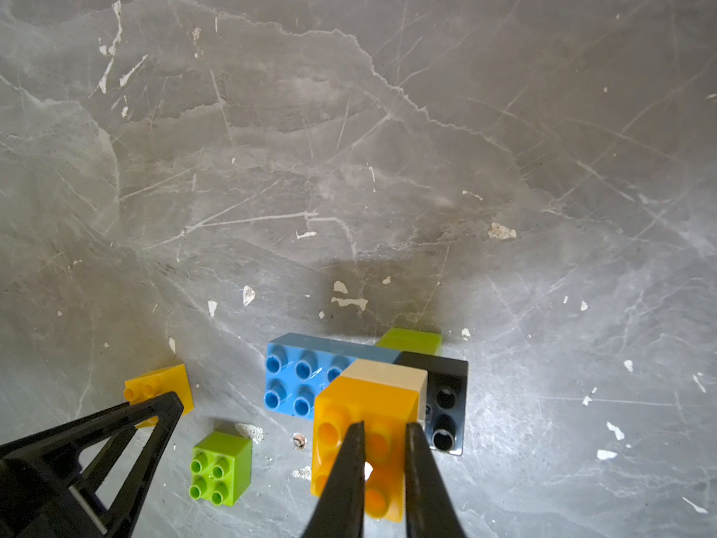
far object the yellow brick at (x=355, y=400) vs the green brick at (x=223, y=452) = the green brick
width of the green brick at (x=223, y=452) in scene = 3.6 centimeters
